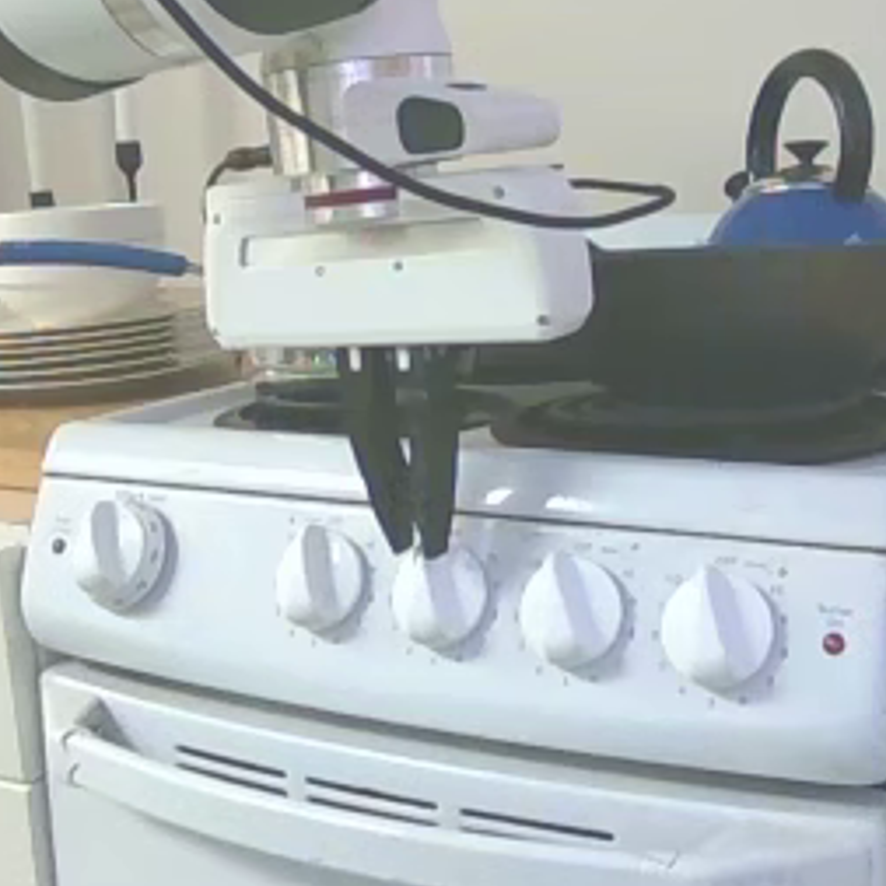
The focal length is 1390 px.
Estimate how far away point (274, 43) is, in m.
0.537
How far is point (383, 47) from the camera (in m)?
0.585
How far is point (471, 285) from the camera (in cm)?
58.8
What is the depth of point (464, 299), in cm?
59.1
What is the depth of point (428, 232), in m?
0.599
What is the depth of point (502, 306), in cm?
58.0
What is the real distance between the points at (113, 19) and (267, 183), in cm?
14.6
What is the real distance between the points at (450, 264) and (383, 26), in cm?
10.4
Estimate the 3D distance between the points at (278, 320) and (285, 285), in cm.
1.8
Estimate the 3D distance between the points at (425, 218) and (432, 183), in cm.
2.4
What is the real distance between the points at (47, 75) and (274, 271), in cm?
13.6
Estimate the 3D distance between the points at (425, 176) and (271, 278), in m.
0.110
